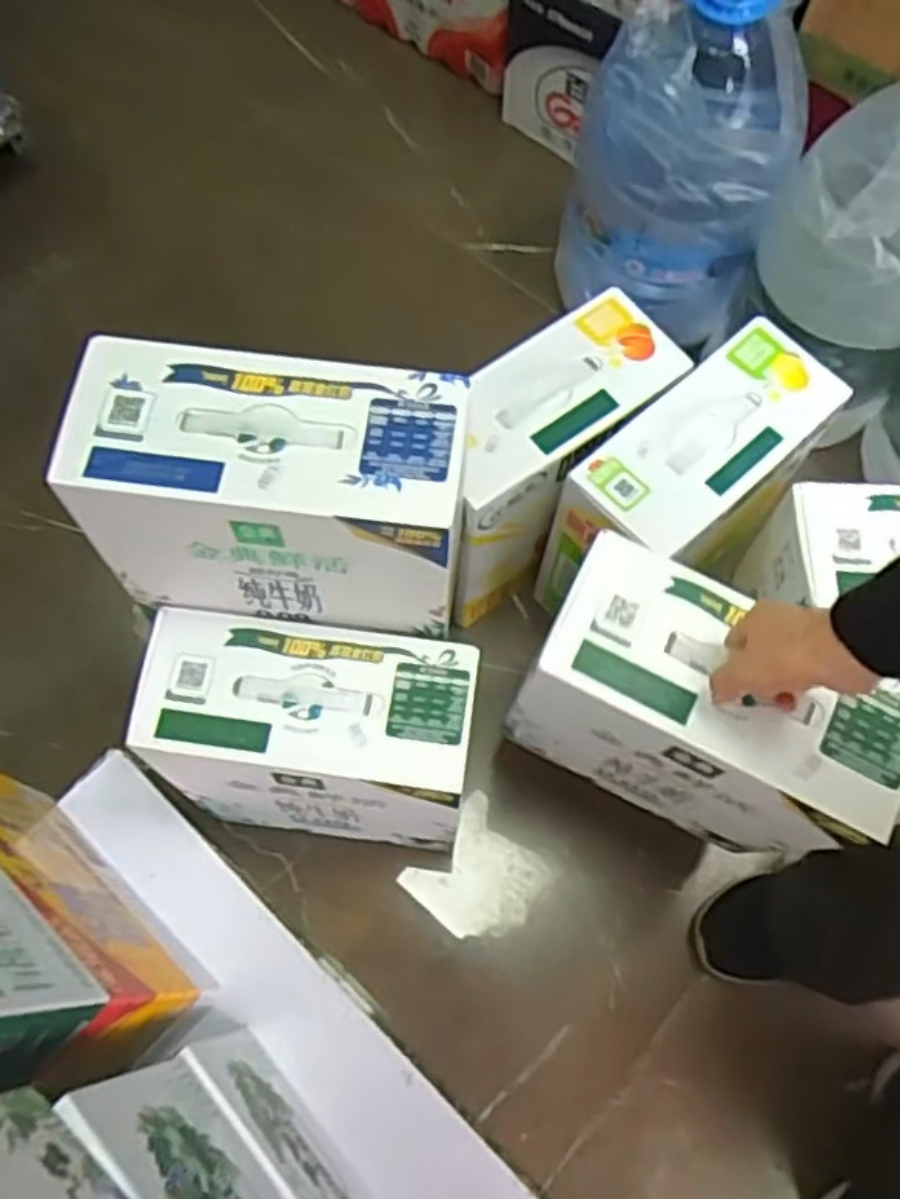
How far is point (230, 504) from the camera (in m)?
0.626
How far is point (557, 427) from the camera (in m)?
0.914
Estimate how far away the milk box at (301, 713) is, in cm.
86.9
